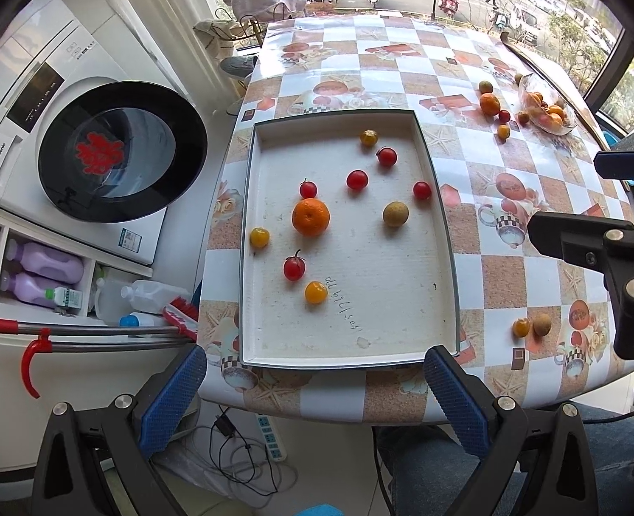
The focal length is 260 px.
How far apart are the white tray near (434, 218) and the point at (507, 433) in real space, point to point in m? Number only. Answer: 0.250
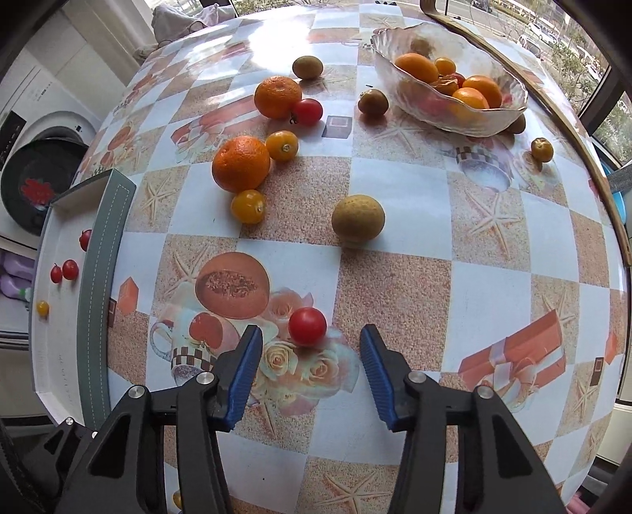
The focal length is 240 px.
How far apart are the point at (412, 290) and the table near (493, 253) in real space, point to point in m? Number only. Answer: 0.062
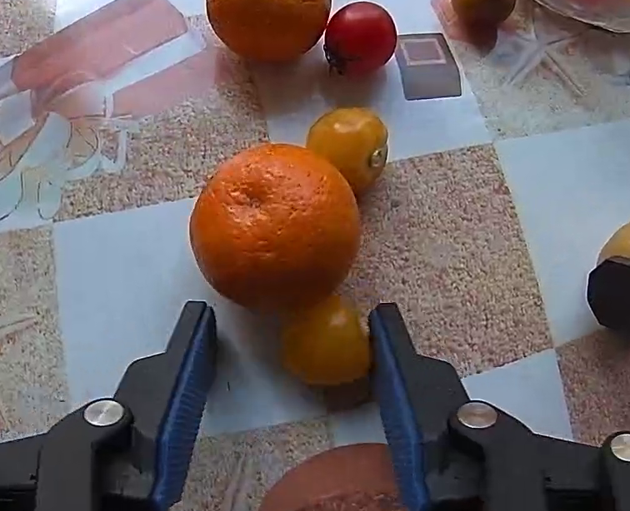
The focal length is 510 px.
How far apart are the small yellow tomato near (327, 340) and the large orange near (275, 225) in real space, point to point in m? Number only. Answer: 0.030
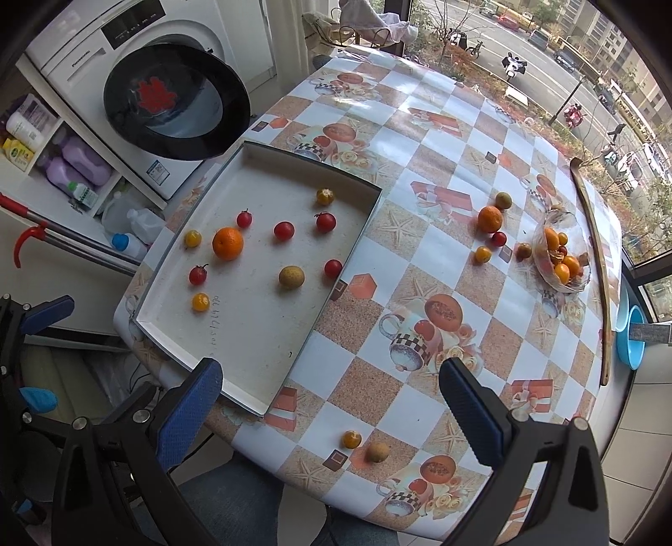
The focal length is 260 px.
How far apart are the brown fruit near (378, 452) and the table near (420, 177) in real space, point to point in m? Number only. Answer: 0.355
